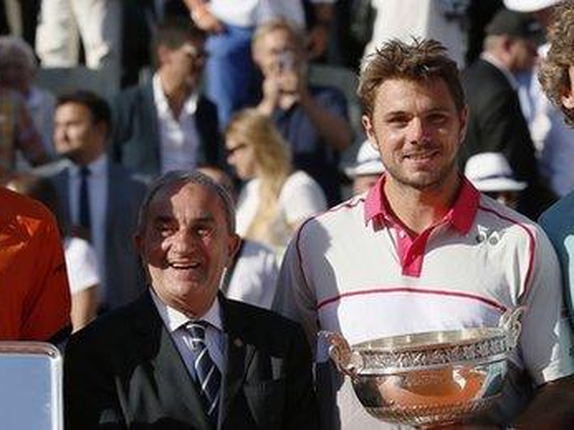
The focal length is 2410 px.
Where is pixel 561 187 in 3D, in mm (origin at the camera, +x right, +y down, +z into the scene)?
(1402, -139, 12323)

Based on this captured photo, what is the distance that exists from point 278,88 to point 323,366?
5839 millimetres

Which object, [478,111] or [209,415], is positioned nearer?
[209,415]

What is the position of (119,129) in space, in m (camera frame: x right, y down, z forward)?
(-0.90, -0.46, 13.06)

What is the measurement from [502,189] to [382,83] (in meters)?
4.42

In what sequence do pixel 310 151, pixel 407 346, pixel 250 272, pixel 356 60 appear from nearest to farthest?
1. pixel 407 346
2. pixel 250 272
3. pixel 310 151
4. pixel 356 60

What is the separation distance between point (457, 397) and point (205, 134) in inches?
264

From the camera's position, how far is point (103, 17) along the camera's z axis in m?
14.3

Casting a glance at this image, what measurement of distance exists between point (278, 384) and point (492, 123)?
531 centimetres

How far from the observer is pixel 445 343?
21.0 feet

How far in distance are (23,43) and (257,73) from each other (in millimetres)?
1407

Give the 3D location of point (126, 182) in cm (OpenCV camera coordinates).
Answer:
(-79, -16, 1194)

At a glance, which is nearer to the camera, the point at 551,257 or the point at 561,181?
the point at 551,257

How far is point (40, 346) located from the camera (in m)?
6.28

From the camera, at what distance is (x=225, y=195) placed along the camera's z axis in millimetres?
6988

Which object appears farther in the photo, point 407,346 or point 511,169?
point 511,169

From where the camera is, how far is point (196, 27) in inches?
520

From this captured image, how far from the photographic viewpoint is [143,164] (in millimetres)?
12975

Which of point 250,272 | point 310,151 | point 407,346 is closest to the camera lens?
point 407,346

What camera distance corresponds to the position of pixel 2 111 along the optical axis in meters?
12.6

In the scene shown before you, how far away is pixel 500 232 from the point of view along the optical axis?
22.6ft

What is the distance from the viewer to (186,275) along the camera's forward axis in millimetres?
6800

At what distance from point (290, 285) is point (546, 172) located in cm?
543
